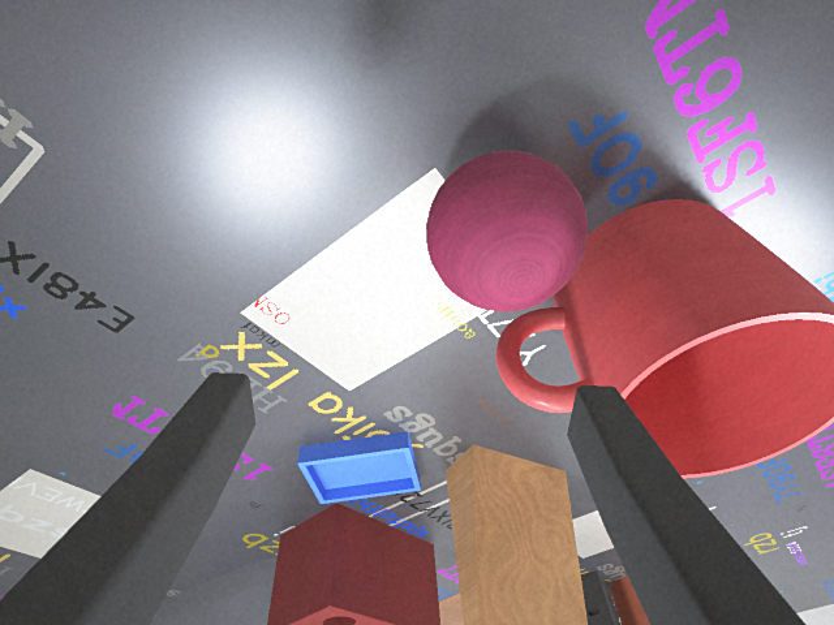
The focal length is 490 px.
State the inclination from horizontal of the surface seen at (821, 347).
89°.

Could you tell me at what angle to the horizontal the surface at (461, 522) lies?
90°.

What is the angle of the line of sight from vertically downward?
41°.

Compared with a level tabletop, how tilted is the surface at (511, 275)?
9°.

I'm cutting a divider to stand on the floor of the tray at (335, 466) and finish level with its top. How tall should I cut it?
0.8 centimetres.

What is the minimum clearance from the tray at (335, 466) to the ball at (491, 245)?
13.2 centimetres.

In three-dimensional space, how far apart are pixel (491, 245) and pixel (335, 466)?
21.4 centimetres.

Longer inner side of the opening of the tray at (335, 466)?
6.0 centimetres.

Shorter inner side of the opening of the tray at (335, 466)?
4.3 centimetres.

